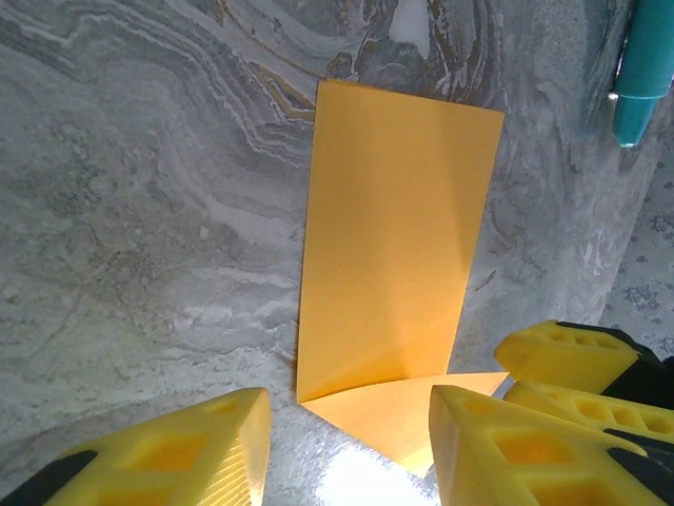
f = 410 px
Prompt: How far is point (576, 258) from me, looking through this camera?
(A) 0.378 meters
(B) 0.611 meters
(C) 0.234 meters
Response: A

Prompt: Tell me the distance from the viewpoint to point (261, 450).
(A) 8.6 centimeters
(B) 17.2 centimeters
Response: A

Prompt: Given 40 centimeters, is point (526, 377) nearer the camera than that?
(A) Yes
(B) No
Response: A

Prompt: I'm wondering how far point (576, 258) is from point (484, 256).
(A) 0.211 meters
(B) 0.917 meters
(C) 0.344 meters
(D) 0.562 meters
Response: A

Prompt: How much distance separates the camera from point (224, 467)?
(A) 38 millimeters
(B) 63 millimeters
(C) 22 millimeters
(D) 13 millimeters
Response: B

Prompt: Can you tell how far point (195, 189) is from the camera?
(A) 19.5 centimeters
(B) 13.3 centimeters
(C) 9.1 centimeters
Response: C

